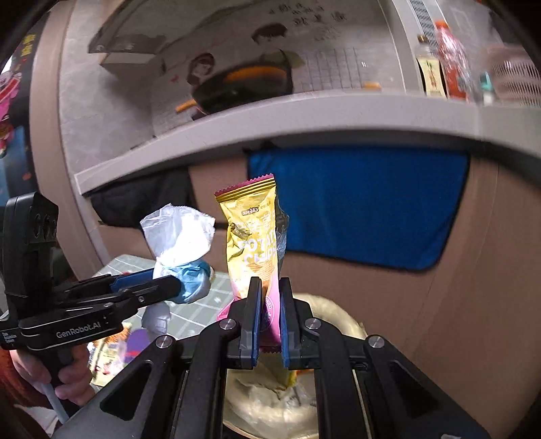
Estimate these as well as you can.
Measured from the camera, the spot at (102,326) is 3.0 inches away.
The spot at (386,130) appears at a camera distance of 9.4 inches.
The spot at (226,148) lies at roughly 14.1 inches from the camera.
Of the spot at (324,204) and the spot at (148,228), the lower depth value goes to the spot at (148,228).
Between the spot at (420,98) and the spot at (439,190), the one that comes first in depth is the spot at (420,98).
